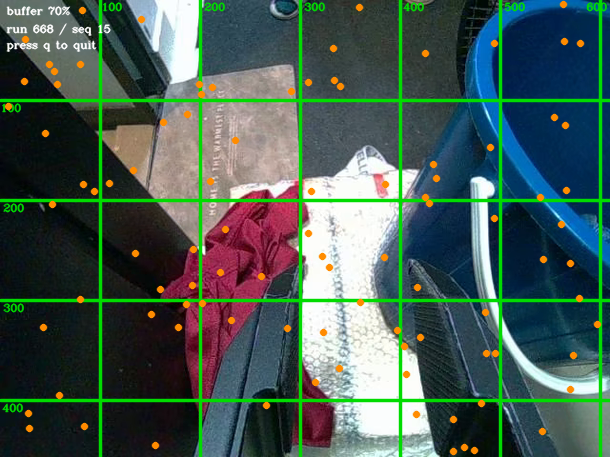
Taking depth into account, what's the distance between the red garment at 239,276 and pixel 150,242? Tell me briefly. 11.5 centimeters or so.
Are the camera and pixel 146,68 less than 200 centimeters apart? Yes
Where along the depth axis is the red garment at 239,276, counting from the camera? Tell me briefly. Estimated at 48.3 centimeters.
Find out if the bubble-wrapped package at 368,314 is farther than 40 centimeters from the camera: Yes
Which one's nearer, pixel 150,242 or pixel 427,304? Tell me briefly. Pixel 427,304, I think.
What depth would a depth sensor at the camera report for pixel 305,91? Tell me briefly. 103.6 centimeters from the camera.
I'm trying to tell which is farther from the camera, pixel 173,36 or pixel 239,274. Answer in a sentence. My answer is pixel 173,36.
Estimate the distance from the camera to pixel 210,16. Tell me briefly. 128.2 centimeters or so.
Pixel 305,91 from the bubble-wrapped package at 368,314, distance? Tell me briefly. Roughly 72.2 centimeters.
